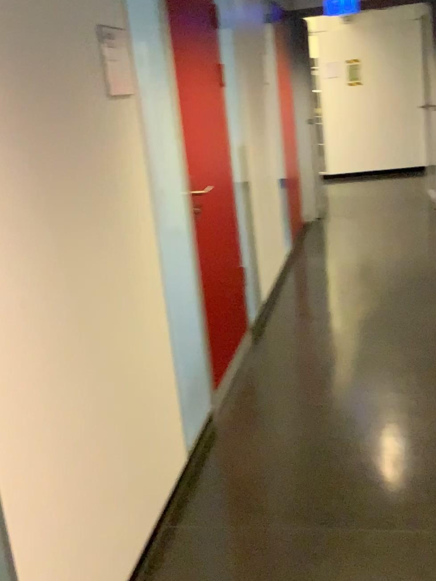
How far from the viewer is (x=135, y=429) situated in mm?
2403

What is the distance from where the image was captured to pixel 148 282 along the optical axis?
2.62 m

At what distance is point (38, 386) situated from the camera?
1752 mm

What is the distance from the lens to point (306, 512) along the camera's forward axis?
252 cm

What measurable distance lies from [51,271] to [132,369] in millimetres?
647

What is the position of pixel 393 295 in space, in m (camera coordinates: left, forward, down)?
(-1.18, 4.78, 0.03)

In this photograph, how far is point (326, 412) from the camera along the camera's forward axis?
3.25 meters

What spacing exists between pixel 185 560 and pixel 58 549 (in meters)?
0.66

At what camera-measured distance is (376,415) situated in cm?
315

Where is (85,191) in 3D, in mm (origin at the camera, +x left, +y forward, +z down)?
(388, 2097, -290)

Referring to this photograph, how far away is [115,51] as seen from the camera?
237 centimetres

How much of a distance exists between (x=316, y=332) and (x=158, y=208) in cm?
177

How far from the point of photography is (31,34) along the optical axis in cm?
179

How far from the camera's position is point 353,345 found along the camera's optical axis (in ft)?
13.1

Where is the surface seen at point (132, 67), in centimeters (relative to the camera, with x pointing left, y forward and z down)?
(30, 252, -79)

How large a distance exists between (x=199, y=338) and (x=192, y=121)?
1039 millimetres

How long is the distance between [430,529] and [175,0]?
94.9 inches
